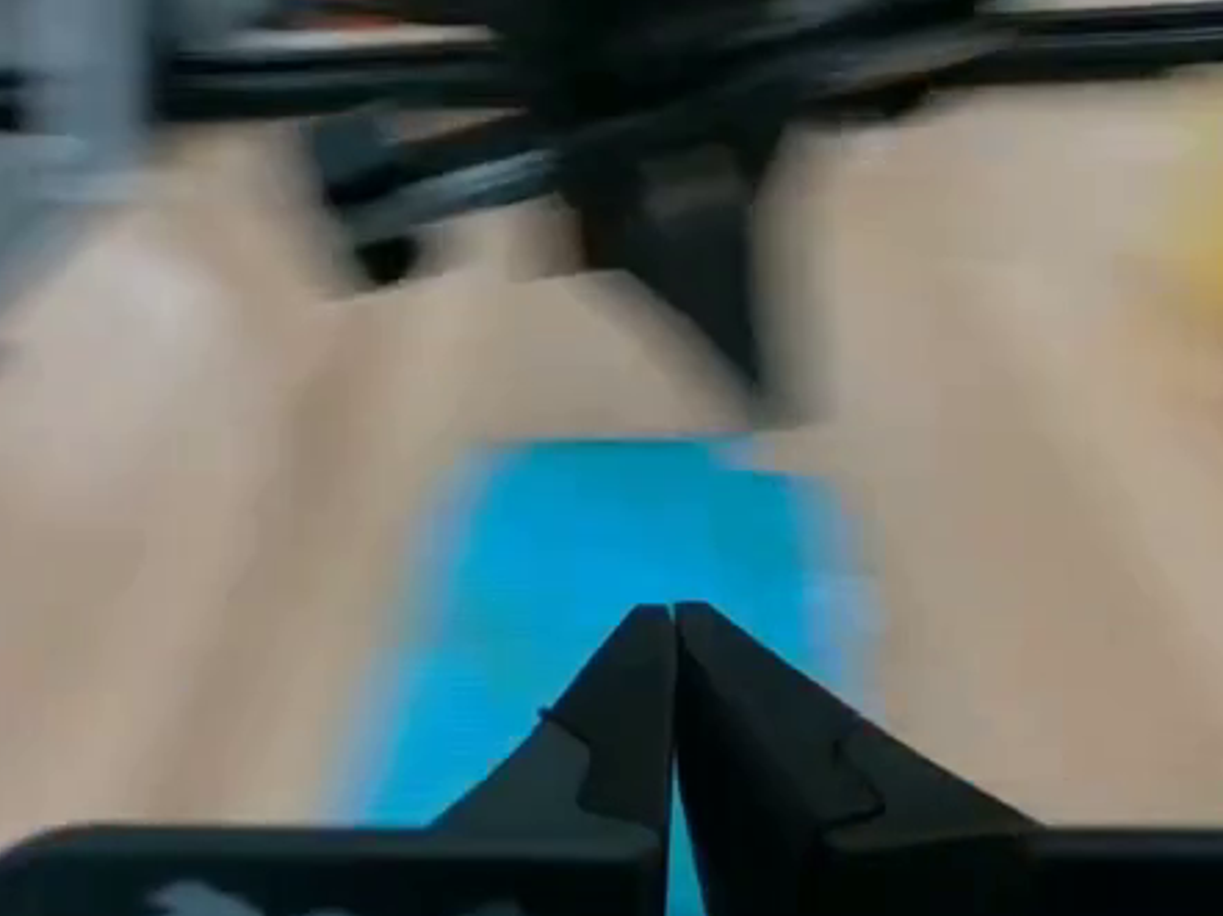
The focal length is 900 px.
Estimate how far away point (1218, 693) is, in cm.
20.9
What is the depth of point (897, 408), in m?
0.297
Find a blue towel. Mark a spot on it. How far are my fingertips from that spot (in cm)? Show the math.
Where the fingertips would meet: at (664, 637), depth: about 10.9 cm
Blue towel: at (585, 527), depth: about 26.2 cm
Ahead = object depth - fingertip depth = 26.2 - 10.9 = 15.3 cm
Right of the fingertips: about -0.8 cm
Down from the fingertips: about -0.6 cm
Straight-line distance = sqrt(ahead^2 + right^2 + down^2) = sqrt(15.3^2 + (-0.8)^2 + (-0.6)^2) = 15.3 cm
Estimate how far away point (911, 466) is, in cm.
27.4
